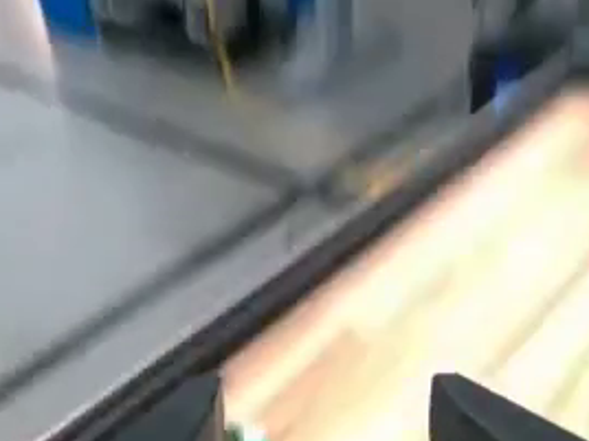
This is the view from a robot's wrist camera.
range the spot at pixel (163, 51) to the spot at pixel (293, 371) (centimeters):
316.4
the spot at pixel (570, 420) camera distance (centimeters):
36.7
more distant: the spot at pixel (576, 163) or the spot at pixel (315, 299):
spot at pixel (576, 163)
